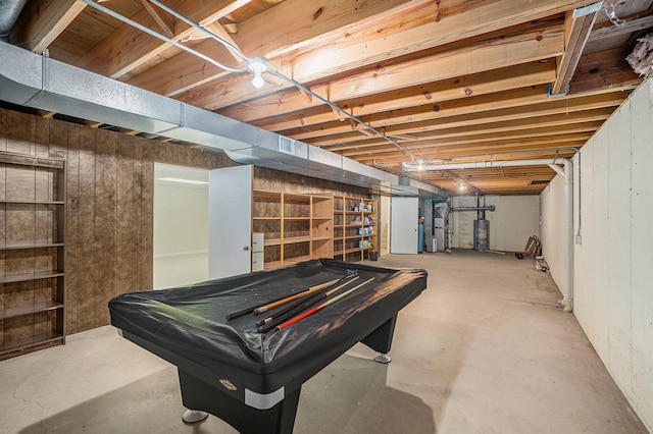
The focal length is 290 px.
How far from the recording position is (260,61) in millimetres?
1773

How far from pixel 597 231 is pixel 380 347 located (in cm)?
246

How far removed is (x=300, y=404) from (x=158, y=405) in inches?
38.2

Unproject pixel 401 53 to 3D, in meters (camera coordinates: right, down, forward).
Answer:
(0.47, -1.02, 1.82)

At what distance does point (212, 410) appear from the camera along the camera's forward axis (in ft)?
5.47

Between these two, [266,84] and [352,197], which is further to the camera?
[352,197]

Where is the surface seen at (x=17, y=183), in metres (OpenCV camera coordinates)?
(-2.98, -0.32, 2.83)

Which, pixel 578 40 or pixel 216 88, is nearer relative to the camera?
pixel 578 40

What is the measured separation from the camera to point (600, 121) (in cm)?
303

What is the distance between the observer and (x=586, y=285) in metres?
3.32

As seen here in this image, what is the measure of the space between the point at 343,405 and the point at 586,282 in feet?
10.4

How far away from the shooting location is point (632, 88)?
2.11 m

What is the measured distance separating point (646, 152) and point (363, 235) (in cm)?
608

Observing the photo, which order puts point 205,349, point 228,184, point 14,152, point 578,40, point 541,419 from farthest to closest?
point 228,184
point 14,152
point 541,419
point 578,40
point 205,349

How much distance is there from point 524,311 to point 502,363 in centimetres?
182

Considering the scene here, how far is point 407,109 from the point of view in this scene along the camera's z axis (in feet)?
9.97

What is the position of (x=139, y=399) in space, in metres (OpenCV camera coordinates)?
(-1.32, 1.29, 2.06)

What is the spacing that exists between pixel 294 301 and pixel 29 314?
9.51ft

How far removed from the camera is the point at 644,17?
4.88 feet

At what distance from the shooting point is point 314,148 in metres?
4.29

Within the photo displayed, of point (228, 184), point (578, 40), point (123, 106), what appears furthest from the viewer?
point (228, 184)

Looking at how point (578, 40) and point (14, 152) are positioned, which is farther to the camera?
point (14, 152)

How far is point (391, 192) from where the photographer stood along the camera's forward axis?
339 inches
